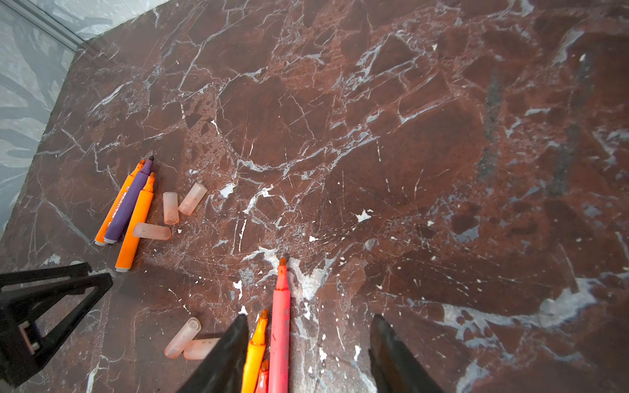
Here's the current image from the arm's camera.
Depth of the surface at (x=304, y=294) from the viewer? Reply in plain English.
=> About 19.6 centimeters.
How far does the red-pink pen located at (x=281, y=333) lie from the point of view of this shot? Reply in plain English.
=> Roughly 18.1 centimeters.
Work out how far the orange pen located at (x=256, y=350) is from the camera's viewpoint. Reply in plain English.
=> About 18.6 centimeters.
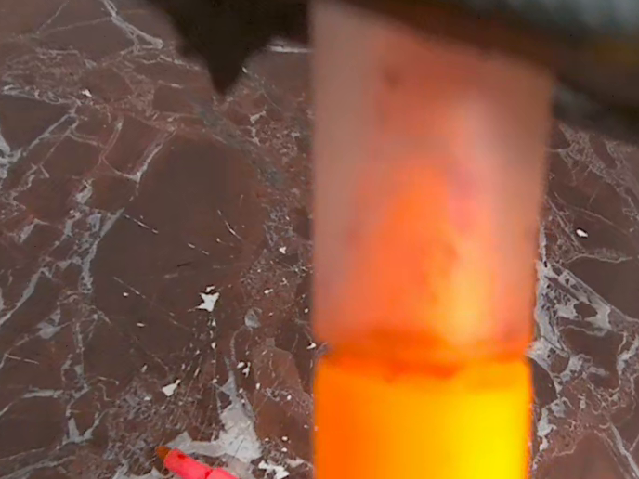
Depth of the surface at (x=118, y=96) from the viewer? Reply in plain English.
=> About 42.0 centimeters.
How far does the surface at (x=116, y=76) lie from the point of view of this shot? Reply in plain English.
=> Roughly 43.3 centimeters.
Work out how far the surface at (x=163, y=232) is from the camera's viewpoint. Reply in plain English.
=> About 34.7 centimeters.
